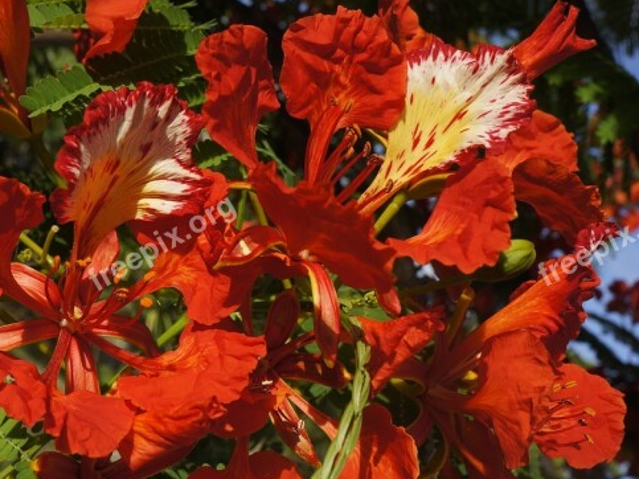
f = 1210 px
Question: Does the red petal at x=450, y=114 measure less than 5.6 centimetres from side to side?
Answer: Yes

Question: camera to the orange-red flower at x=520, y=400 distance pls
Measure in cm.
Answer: 33.7 centimetres

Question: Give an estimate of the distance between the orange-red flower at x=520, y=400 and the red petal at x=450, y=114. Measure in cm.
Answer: 8.7 centimetres

